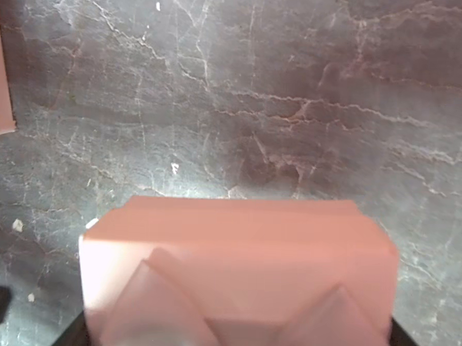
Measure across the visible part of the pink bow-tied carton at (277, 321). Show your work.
True size ≈ 7.0 cm
Edges: (86, 321), (390, 321)
Apparent size = 390 - 86 = 304 px
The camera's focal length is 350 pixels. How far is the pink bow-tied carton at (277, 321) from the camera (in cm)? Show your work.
Depth = focal length * true size / apparent size = 350 * 7.0 / 304 = 8.1 cm
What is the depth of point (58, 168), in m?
0.200
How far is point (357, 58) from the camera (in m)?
0.172
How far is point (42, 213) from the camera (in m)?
0.206
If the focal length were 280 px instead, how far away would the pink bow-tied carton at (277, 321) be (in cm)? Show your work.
Depth = focal length * true size / apparent size = 280 * 7.0 / 304 = 6.4 cm
